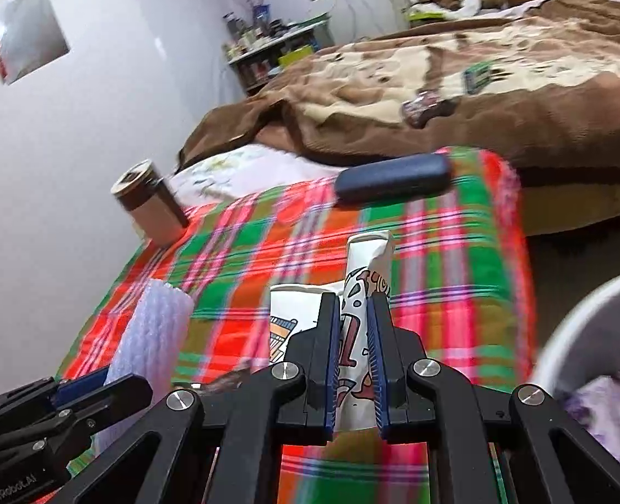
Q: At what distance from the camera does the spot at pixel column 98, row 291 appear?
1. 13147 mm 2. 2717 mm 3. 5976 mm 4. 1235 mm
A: 4. 1235 mm
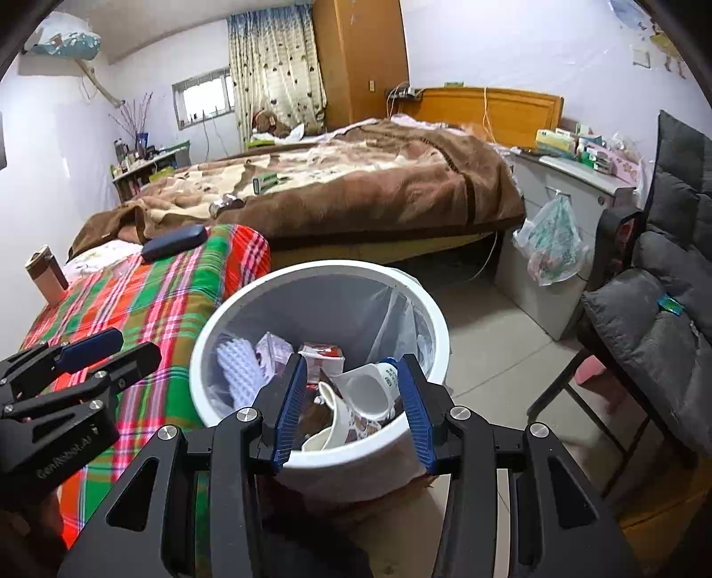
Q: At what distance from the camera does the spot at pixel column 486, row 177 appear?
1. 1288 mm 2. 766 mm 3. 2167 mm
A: 2. 766 mm
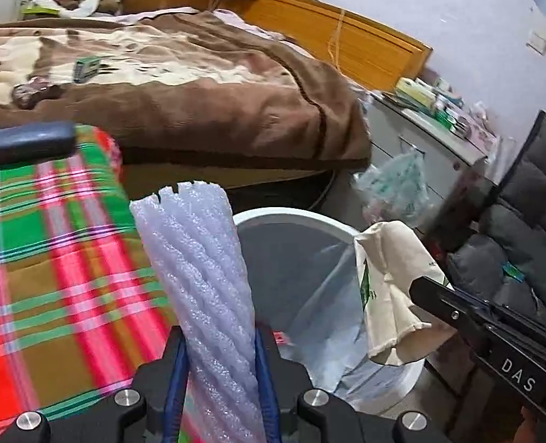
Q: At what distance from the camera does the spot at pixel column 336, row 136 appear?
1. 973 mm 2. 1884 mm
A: 1. 973 mm
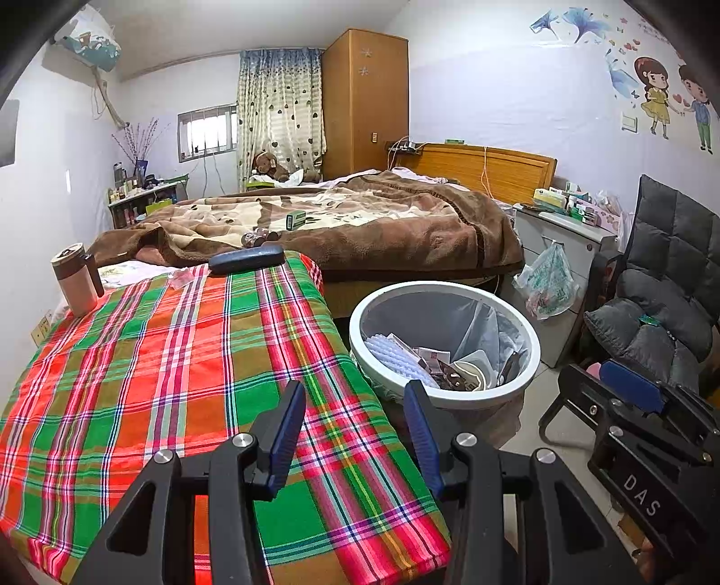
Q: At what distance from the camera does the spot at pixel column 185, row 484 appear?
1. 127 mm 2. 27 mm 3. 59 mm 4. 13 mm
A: 3. 59 mm
